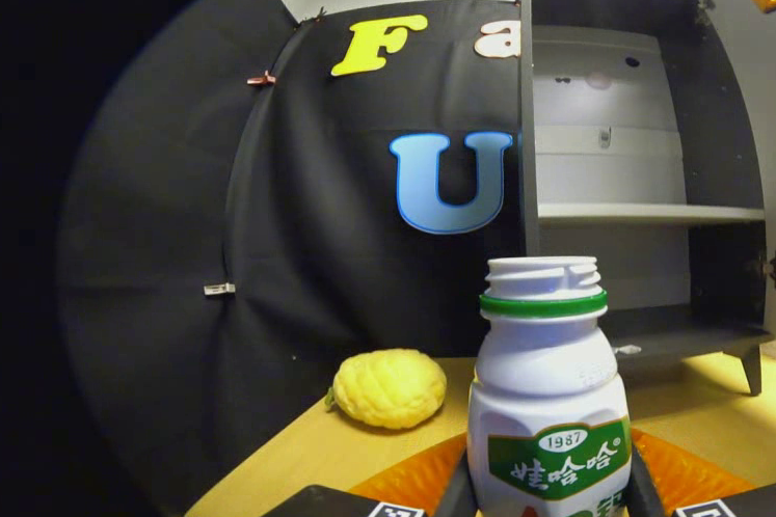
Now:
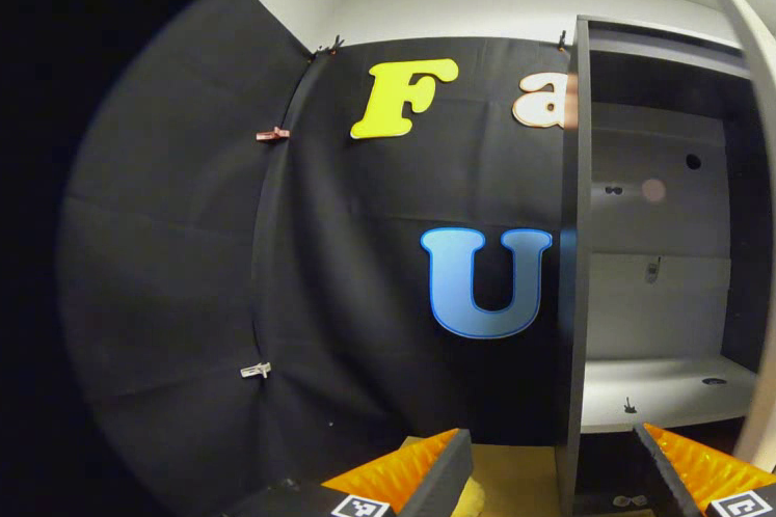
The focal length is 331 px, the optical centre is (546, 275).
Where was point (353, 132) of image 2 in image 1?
[334, 71]
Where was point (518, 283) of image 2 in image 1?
[482, 179]
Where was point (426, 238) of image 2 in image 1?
[395, 144]
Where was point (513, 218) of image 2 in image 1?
[475, 124]
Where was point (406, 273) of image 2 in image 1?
[376, 179]
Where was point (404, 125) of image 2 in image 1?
[379, 62]
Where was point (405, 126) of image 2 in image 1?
[380, 62]
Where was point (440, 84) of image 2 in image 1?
[412, 32]
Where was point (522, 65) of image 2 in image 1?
[482, 16]
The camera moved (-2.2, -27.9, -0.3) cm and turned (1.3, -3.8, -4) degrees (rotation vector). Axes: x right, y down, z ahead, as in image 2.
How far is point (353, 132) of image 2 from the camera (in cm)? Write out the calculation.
Same point in image 1: (334, 71)
Lens distortion: too large to triangulate
Estimated depth ~ 72.8 cm
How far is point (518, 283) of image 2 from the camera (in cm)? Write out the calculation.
Same point in image 1: (482, 179)
Lens distortion: too large to triangulate
Estimated depth ~ 78.2 cm
